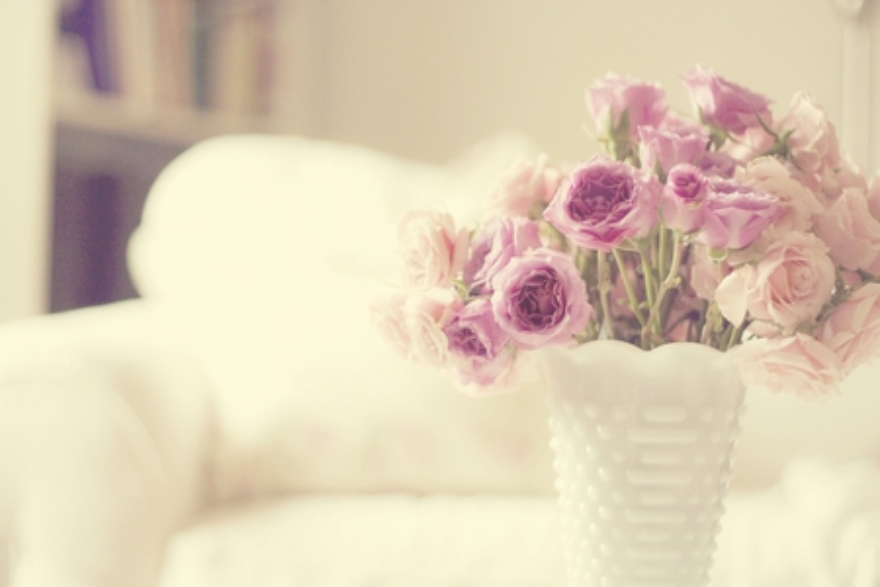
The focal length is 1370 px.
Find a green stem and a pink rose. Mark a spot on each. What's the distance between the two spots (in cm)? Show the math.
Green stem: pixel (665, 288), depth ~ 70.1 cm
Pink rose: pixel (605, 204), depth ~ 66.4 cm
Gap across the image ~ 5.4 cm
Depth gap = 70.1 - 66.4 = 3.7 cm
Total distance = sqrt(gap across the image**2 + depth gap**2) = sqrt(5.4**2 + 3.7**2) = 6.5 cm
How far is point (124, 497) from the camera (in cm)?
85.9
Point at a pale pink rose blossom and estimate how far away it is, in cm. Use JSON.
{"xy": [781, 286], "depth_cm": 66.2}
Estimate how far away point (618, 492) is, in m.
0.736
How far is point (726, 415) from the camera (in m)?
0.737
